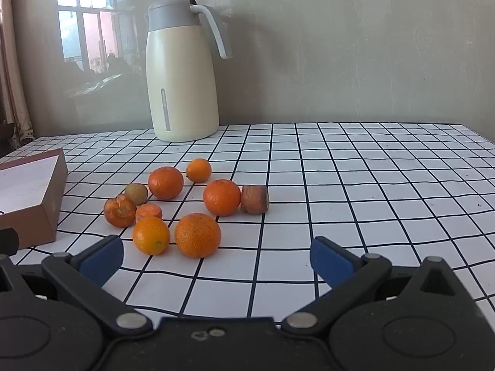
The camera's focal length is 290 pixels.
breadth of the orange @ (197, 231) = 1.6 inches
the cream thermos jug observed depth = 19.4 inches
camera proximity the shallow cardboard box vs the orange @ (197, 231) = The orange
